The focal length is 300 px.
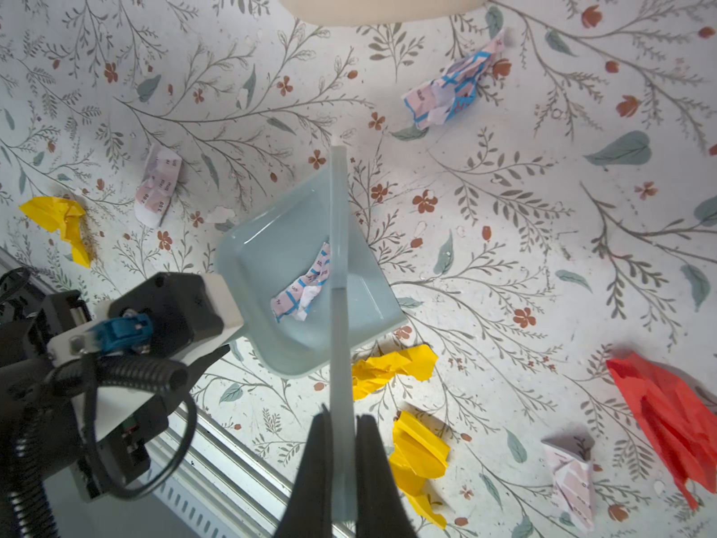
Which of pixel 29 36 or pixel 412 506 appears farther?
pixel 29 36

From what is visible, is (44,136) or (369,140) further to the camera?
(44,136)

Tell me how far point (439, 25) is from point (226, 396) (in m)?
0.351

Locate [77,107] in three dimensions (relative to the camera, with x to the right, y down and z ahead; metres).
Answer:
(-0.299, -0.160, 0.302)

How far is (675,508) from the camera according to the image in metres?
0.214

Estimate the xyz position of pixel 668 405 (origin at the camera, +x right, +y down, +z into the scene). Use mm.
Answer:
(191, 79, 196)

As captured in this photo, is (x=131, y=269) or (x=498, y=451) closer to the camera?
(x=498, y=451)

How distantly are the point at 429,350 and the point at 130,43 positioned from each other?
0.381 metres

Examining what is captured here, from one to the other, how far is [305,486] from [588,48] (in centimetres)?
26.4

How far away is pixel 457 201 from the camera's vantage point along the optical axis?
0.222m

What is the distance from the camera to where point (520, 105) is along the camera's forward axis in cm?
20.4

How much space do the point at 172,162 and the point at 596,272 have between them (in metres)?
0.351

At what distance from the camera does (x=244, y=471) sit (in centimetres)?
30.9

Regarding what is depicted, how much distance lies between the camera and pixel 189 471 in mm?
328

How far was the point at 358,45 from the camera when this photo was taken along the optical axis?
0.224 meters

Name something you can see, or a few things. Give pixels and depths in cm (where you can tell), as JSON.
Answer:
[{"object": "brush", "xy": [339, 279]}, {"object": "pink scrap", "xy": [158, 186], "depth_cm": 27.4}]

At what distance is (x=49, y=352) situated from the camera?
5.94 inches

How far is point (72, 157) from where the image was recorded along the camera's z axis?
313mm
